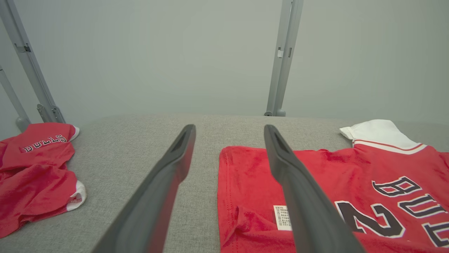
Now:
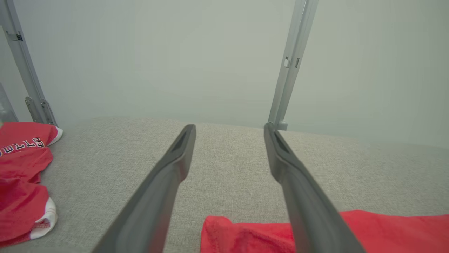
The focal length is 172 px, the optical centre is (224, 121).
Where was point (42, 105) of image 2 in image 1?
[54, 111]
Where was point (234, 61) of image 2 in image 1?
[229, 55]
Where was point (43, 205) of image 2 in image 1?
[74, 185]
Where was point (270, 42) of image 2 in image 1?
[263, 35]
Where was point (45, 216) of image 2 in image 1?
[77, 192]
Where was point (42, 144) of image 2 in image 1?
[64, 139]
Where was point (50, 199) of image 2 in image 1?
[78, 181]
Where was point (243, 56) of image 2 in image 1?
[237, 50]
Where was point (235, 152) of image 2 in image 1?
[233, 136]
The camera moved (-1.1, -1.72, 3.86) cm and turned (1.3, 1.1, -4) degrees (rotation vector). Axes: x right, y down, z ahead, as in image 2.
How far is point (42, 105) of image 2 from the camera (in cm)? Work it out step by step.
In image 1: (54, 111)
Lens distortion: too large to triangulate
Depth by eye ≈ 71.2 cm
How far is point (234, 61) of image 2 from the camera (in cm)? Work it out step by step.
In image 1: (229, 55)
Lens distortion: small
Corrected for the turn = (229, 55) rotated by (-1.3, -1.1, 4) degrees = (230, 60)
Shift in x = 230 − 234 = -4 px, too small to triangulate
Depth by eye ≈ 61.4 cm
